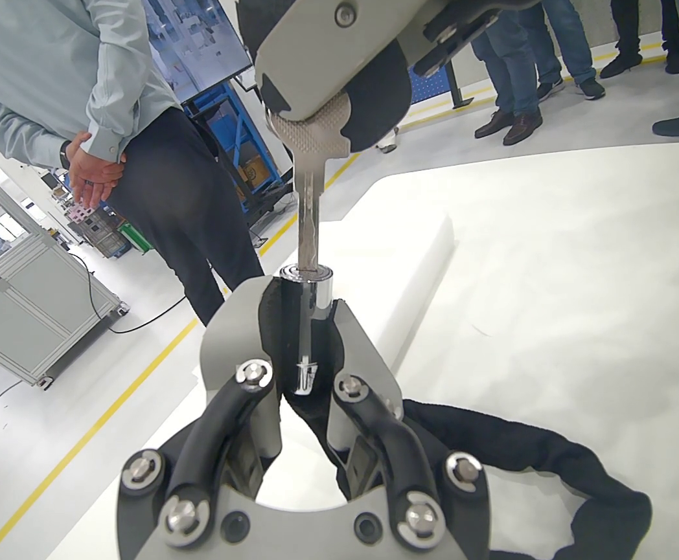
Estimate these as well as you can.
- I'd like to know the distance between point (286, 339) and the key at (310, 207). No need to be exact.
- 51 millimeters
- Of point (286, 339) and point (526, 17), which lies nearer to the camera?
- point (286, 339)
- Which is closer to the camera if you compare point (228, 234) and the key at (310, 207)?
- the key at (310, 207)
